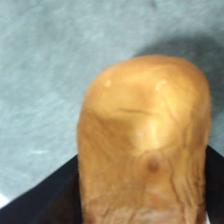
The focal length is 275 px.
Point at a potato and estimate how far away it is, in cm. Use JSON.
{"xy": [145, 144], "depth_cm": 8.0}
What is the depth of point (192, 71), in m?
0.093
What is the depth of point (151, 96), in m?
0.083
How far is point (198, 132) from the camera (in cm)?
8.8
